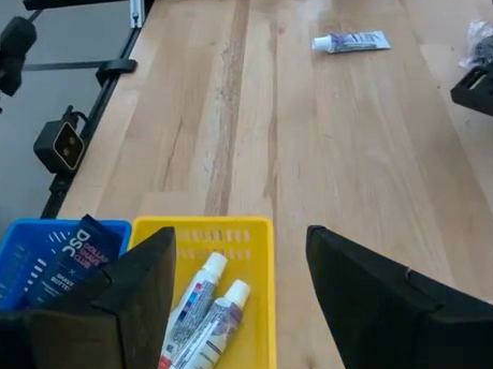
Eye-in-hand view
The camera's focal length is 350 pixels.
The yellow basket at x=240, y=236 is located 17.6 centimetres from the end effector's fingertips.
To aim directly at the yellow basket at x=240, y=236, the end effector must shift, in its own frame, down.
